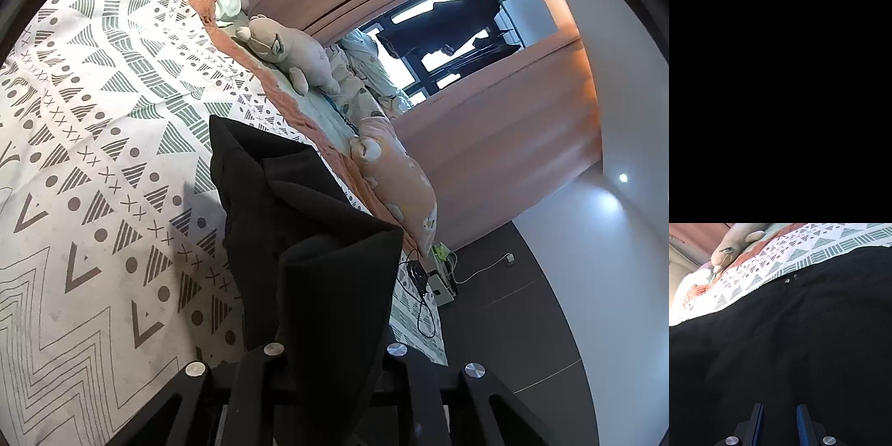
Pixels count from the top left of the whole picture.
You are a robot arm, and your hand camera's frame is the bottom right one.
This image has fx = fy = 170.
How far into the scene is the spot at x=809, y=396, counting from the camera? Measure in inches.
7.3 in

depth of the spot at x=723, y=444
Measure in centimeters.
6.8 cm

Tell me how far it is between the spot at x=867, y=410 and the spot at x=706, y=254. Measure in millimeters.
1744 mm

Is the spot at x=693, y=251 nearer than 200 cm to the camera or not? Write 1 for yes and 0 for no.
1

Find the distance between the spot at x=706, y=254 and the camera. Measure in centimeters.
143.7 cm

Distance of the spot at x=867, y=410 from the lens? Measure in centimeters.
14.3 cm

